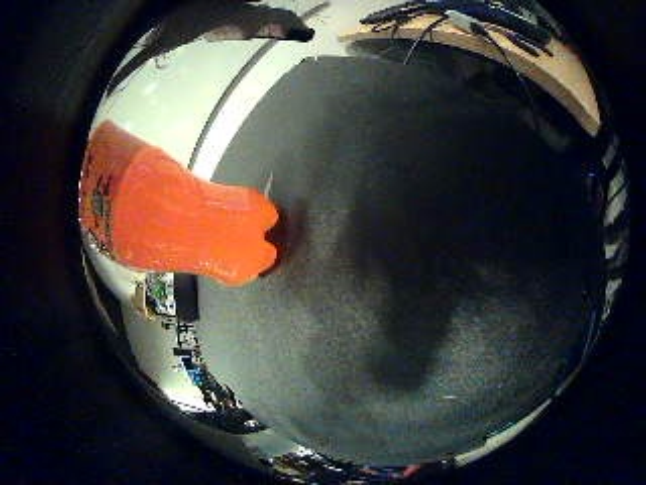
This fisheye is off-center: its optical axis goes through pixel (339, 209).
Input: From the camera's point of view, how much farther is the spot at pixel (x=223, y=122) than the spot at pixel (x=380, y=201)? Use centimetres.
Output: 40.9
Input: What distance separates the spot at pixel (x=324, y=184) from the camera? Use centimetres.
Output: 9.6
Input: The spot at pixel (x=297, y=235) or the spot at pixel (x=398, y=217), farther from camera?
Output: spot at pixel (x=297, y=235)
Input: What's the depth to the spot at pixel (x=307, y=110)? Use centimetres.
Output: 15.5
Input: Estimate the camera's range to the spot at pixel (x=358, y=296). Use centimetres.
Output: 6.3
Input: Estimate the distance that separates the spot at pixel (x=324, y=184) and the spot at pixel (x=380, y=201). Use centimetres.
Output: 4.2
